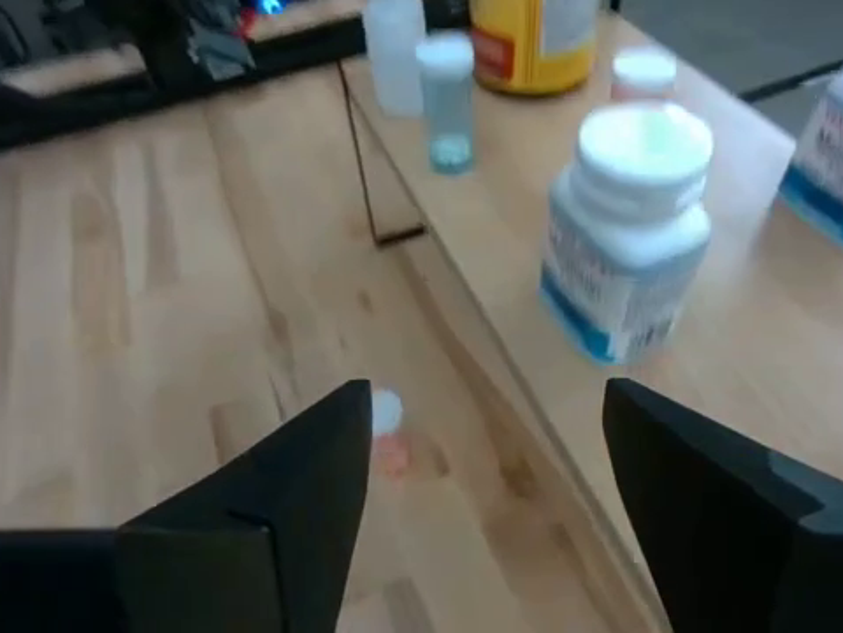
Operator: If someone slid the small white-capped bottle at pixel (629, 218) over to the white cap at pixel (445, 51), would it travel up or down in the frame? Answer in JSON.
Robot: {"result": "up"}
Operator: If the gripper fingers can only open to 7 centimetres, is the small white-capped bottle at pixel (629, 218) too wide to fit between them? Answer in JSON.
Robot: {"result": false}
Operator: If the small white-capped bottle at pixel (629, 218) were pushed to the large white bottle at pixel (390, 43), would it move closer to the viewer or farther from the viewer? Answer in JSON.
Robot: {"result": "farther"}
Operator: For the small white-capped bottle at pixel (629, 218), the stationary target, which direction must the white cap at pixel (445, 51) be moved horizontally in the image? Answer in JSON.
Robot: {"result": "right"}
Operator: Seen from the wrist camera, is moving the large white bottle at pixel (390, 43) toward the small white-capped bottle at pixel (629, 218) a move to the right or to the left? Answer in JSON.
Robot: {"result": "right"}
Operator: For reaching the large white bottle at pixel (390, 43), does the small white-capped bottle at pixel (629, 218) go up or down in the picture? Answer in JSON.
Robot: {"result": "up"}
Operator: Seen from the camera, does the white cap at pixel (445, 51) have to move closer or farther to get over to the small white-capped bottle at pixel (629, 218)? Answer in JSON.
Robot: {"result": "closer"}
